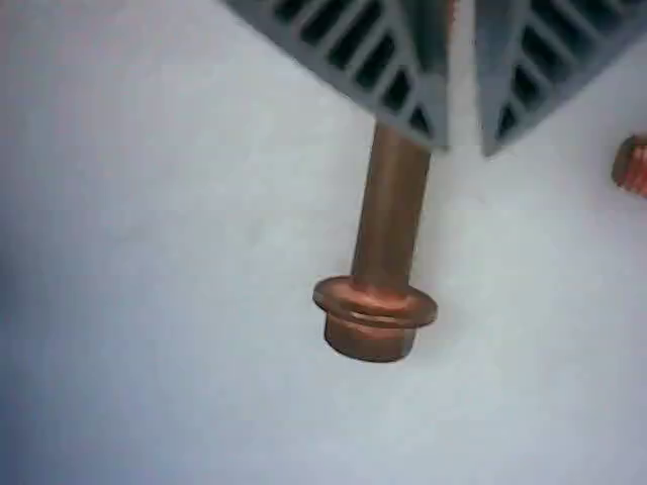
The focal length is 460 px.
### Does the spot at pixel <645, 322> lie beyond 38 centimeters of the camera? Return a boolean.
False

